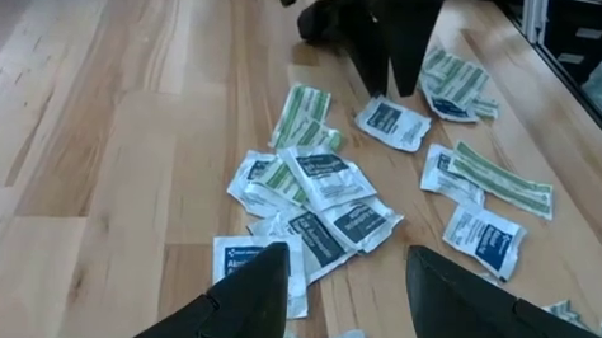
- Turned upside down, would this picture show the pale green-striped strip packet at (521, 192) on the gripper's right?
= no
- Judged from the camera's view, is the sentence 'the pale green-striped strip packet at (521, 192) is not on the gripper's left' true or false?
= true
